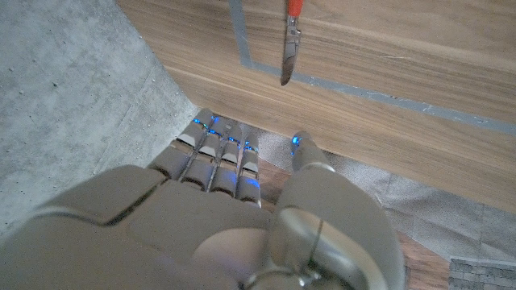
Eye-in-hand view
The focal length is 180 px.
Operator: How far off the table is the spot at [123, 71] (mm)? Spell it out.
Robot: seventy-one millimetres
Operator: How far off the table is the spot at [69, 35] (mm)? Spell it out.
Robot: eighty-seven millimetres
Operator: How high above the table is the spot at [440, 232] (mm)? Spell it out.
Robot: ninety-one millimetres
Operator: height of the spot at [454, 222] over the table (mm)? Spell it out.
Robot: fifty-seven millimetres
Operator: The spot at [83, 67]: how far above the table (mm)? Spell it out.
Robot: one hundred eleven millimetres
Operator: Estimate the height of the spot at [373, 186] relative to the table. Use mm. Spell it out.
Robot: forty-one millimetres
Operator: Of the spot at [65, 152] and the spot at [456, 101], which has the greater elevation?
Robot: the spot at [65, 152]
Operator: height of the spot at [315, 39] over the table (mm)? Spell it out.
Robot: zero millimetres
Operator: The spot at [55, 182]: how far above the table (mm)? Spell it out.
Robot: two hundred eighty-four millimetres
